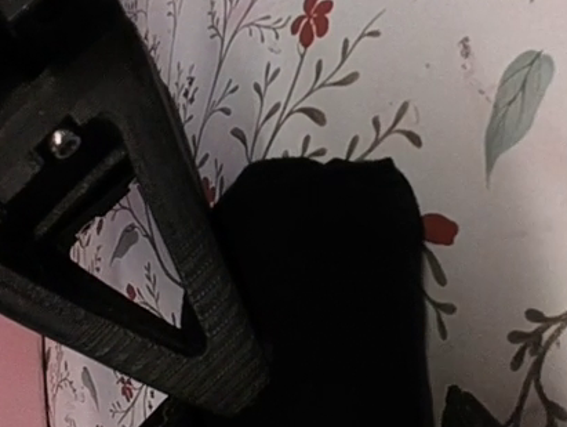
<question>Is the spot at <431, 78> more remote from the camera than the spot at <215, 75>?</question>
<answer>no</answer>
<question>camera to the spot at <460, 390> longer than camera to the spot at <156, 35>?</question>
<answer>no</answer>
<question>Tell me the distance from the viewpoint to the spot at <458, 120>. Give it in centimeters. Number only.</question>
<answer>10.2</answer>
<question>Estimate the distance from the camera to the spot at <512, 419>. Give it in centimeters. Number only.</question>
<answer>8.6</answer>
<question>What distance is the spot at <559, 225> from the camera at? Give it in centimeters. Number only.</question>
<answer>8.4</answer>
